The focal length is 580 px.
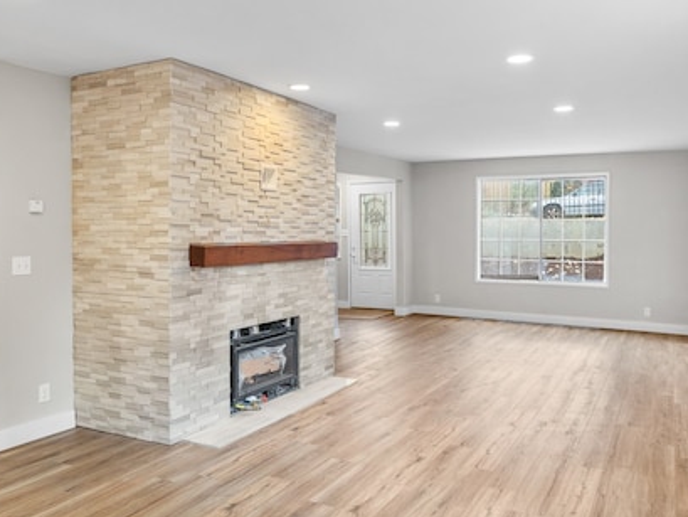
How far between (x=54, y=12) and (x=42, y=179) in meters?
1.44

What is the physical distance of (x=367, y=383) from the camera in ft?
17.2

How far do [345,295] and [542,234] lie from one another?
3518mm

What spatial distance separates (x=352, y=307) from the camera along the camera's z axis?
10.1 meters

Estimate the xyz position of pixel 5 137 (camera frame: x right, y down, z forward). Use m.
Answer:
(-2.14, -0.78, 3.80)

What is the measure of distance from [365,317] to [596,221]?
3.68 meters

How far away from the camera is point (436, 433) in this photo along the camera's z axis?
3.92 metres

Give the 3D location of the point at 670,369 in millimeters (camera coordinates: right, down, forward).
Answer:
(3198, 1083, 5583)

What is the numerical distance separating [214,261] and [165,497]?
143cm

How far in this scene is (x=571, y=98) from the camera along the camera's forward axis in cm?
455

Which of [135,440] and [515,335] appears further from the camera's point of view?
[515,335]

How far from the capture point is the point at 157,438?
3880 millimetres

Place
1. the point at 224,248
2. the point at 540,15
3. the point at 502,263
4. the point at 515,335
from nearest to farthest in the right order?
the point at 540,15, the point at 224,248, the point at 515,335, the point at 502,263

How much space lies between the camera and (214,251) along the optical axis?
3.87 m

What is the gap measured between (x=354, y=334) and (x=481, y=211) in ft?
9.26

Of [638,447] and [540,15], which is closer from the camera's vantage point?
[540,15]

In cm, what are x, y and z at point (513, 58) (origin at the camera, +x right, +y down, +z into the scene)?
(106, -125, 351)

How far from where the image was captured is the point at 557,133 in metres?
6.22

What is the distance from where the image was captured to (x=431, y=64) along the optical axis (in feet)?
12.1

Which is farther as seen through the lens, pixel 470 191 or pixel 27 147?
pixel 470 191

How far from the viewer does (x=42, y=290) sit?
13.3 feet

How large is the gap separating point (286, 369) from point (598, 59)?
3269 mm

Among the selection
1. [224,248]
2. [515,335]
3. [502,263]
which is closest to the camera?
[224,248]
